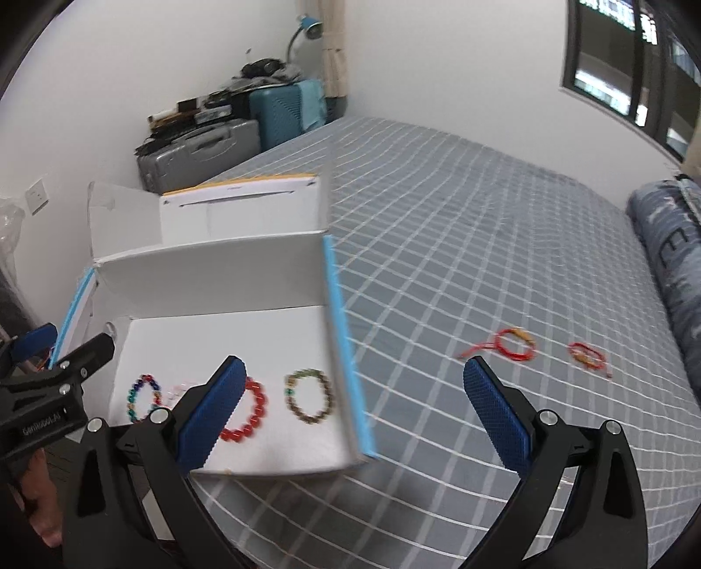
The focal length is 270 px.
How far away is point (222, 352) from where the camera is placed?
0.304 m

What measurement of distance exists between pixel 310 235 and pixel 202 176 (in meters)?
0.724

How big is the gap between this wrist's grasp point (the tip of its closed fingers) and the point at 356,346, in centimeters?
20.4

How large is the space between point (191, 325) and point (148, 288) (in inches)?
3.30

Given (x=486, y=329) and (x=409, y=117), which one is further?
(x=409, y=117)

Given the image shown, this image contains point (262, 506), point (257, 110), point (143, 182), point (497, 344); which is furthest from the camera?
point (257, 110)

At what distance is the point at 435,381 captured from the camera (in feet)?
0.975

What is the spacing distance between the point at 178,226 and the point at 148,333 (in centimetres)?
24.6

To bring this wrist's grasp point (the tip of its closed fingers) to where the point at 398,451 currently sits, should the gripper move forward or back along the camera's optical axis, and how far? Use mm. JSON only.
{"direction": "forward", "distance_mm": 110}

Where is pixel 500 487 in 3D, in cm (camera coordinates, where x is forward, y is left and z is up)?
(19.9, -15.4, -21.7)

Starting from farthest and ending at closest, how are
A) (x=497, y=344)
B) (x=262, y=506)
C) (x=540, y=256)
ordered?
(x=540, y=256) > (x=497, y=344) > (x=262, y=506)

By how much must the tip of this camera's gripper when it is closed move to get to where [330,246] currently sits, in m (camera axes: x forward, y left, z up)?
(0.149, 0.030, 0.077)

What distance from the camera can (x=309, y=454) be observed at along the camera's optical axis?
232mm

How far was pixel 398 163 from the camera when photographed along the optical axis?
819 mm

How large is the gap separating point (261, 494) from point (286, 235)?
277 mm

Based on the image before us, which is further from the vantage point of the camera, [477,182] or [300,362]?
[477,182]

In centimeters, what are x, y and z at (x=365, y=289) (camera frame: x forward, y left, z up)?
(40.1, -1.1, -0.7)

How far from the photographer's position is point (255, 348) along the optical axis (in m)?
0.315

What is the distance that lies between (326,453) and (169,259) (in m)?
0.283

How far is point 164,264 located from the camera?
0.271 meters

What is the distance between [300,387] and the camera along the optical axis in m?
0.284

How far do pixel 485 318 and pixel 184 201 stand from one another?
0.590 m

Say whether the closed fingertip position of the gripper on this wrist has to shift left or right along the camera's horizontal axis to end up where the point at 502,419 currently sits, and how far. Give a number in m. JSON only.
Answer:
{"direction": "right", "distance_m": 0.048}

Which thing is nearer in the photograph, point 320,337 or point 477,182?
point 320,337

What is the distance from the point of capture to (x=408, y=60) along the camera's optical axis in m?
0.855

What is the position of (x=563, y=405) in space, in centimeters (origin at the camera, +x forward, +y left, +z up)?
(26.1, -28.0, -16.4)

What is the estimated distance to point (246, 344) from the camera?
318 mm
